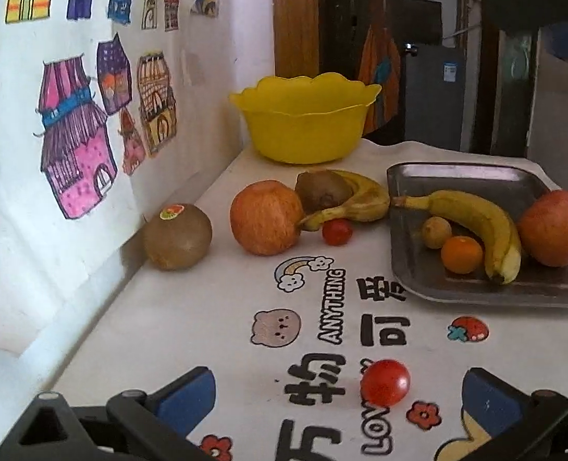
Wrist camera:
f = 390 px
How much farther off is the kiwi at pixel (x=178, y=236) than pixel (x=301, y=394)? Just about 11 cm.
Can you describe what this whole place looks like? A table with a pale printed cloth holds assorted fruit, a metal tray and a yellow bowl with a wavy rim. Colourful drawings of castle-like buildings decorate the white wall on the left, and a darker area with a doorway is visible at the back. Dark gripper fingers reach in from the bottom corners.
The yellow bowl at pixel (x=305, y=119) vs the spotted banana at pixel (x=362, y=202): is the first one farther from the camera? Yes.
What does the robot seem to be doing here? Picking up or sorting fruit
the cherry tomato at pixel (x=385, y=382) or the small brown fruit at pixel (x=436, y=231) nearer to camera It looks like the cherry tomato is nearer.
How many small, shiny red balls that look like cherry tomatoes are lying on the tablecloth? There are two of them on the tablecloth.
